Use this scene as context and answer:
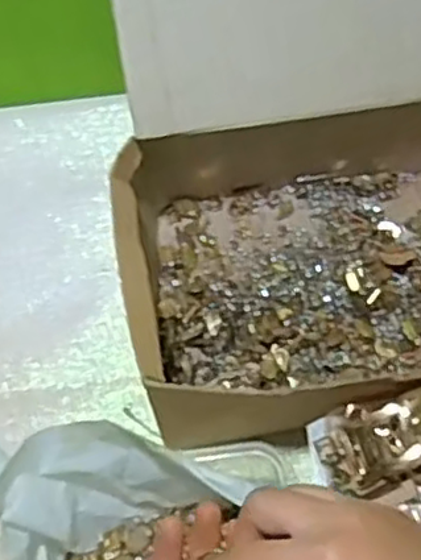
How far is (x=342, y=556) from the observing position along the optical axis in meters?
0.31

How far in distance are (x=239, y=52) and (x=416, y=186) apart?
18.5 cm

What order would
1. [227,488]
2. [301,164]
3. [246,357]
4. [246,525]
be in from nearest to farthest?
[246,525] → [227,488] → [246,357] → [301,164]

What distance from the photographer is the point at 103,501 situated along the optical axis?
502 millimetres

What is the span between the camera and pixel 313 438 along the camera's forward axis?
47.7 centimetres

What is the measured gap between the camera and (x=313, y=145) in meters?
0.62

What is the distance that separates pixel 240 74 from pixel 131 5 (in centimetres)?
9.1

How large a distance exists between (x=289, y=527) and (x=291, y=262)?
0.30 meters

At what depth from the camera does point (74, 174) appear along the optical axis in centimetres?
68.0

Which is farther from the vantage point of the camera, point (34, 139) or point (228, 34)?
point (34, 139)

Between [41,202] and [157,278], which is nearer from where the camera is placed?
[157,278]

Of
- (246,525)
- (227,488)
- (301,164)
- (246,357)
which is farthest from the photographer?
(301,164)

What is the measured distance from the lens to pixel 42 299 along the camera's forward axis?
63.2cm

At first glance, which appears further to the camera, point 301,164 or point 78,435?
point 301,164

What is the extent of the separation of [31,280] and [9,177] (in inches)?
3.93

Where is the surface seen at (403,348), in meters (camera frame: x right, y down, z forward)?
(0.138, 0.049, 0.570)

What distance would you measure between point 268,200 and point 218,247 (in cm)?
5.8

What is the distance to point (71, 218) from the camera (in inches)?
26.13

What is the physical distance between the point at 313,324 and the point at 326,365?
3.4 cm

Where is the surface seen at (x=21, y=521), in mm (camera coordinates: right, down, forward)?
(-102, 131, 464)

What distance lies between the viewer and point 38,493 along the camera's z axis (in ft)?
1.55

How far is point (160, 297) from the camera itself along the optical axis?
604 mm

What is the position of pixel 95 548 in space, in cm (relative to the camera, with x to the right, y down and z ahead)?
(-6.8, 16.3, 51.1)
